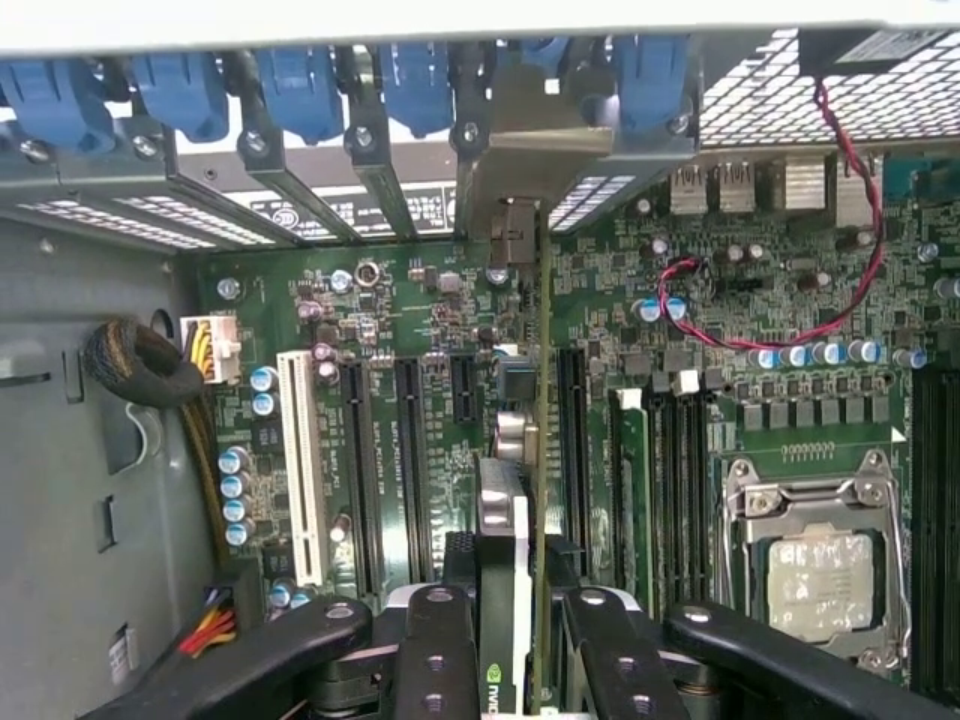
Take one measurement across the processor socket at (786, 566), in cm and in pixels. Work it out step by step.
Actual size ≈ 7.3 cm
Opposite edges: (724, 570), (901, 560)
Apparent size = √((901 − 724)² + (570 − 560)²) = 177 px
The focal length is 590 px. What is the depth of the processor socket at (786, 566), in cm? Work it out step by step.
Distance = focal length × actual size / apparent size = 590 × 7.3 / 177 = 24.3 cm
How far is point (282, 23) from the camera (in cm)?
7.0
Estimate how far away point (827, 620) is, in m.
0.23
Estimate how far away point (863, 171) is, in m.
0.13
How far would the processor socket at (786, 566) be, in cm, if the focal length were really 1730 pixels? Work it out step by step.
Distance = focal length × actual size / apparent size = 1730 × 7.3 / 177 = 71.4 cm
